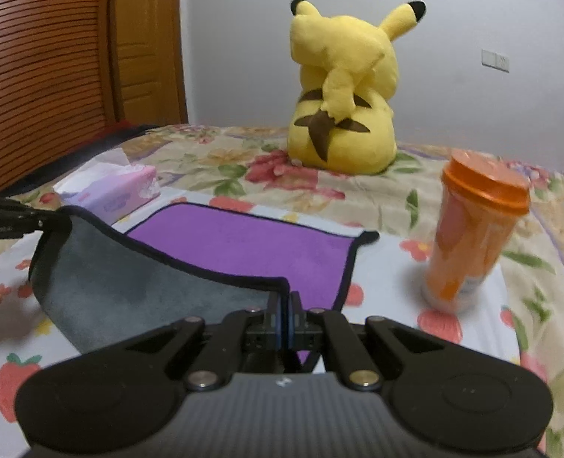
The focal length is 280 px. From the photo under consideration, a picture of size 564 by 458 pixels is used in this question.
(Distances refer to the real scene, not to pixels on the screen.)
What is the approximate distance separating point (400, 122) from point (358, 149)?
3.484 ft

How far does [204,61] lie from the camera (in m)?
1.596

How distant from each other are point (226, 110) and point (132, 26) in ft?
2.960

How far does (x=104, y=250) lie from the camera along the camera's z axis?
0.205 m

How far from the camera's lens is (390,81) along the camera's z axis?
511 millimetres

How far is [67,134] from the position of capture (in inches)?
25.90

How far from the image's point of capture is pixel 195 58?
5.282 feet

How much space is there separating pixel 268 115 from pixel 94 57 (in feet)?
3.785

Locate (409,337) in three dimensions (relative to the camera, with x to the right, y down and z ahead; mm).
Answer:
(39, 33, 73)

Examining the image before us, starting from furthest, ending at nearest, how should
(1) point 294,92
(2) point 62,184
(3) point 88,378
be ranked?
(1) point 294,92, (2) point 62,184, (3) point 88,378

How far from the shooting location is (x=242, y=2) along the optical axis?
1.274 m

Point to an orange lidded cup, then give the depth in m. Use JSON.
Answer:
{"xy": [477, 231], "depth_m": 0.168}

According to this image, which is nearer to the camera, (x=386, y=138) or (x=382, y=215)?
(x=382, y=215)

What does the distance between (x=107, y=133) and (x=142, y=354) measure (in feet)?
3.260

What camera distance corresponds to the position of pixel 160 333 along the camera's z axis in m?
0.075

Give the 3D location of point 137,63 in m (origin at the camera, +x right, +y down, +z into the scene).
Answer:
(-0.897, -1.032, 1.304)

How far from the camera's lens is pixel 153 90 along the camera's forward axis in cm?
149.8

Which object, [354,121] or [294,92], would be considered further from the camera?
[294,92]
